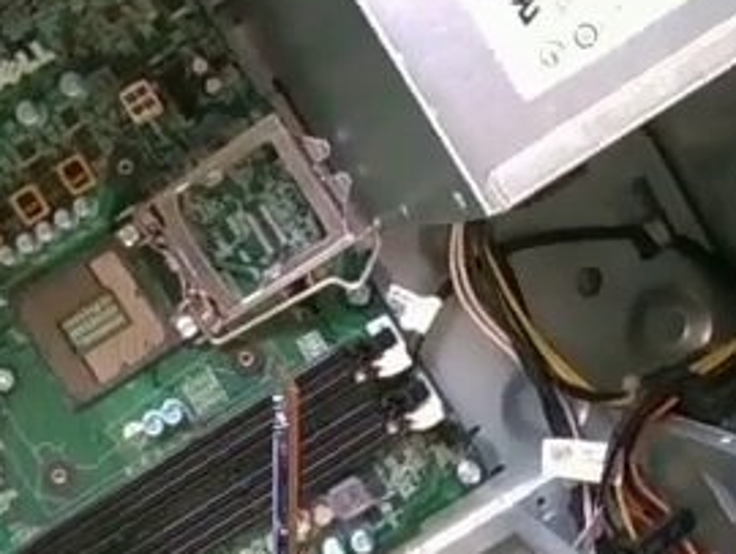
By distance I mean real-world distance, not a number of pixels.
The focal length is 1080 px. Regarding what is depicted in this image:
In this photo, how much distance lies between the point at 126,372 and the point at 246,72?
0.348ft

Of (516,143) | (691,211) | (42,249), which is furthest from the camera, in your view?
(691,211)

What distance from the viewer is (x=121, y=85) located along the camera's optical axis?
349 mm

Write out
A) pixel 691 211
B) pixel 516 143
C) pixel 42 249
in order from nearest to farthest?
1. pixel 516 143
2. pixel 42 249
3. pixel 691 211

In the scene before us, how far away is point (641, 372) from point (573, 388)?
0.110 ft

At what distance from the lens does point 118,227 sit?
34.8 centimetres

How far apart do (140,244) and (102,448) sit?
2.75 inches

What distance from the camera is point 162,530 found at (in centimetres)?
34.9

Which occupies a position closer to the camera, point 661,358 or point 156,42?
point 156,42

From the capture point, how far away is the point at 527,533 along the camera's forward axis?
349mm

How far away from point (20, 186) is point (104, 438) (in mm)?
88

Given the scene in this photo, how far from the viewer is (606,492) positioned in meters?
0.35

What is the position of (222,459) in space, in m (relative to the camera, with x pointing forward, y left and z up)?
(0.352, 0.048, -0.061)

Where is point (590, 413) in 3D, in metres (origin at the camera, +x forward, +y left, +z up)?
(0.385, -0.076, -0.048)

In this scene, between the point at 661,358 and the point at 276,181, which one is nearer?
the point at 276,181

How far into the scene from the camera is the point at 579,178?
38.5 centimetres

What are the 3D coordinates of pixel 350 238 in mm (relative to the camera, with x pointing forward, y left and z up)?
(336, 6, 11)

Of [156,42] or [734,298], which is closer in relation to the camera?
[156,42]

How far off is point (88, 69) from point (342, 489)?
0.16m

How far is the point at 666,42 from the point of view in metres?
0.23

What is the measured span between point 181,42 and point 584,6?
0.16 m

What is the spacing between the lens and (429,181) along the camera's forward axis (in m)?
0.25

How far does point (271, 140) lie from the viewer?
33.6 centimetres
